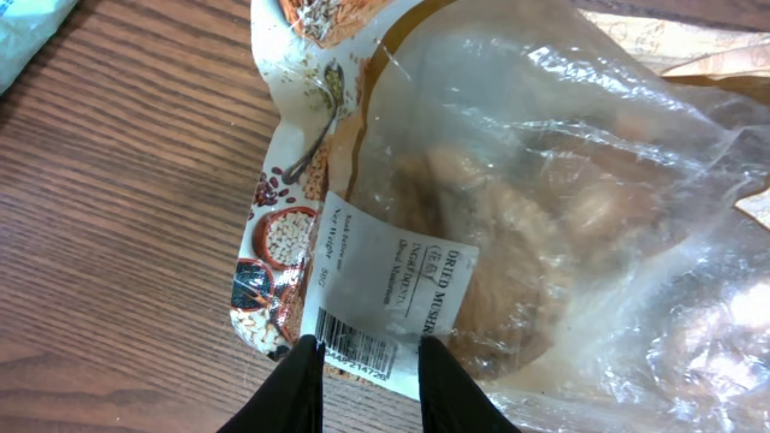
(1) does the gripper's pointing line pass within 2 centimeters of the barcode label near (356, 349)
(yes/no)
Solution: Yes
(2) to point at the soft green packet how must the gripper move in left right and up down
(in cm)
Solution: Left: 10.3 centimeters, up: 7.1 centimeters
(3) Along the approach direction, how far is the soft green packet past the fingertips? (in cm)
Solution: 5.2 centimeters
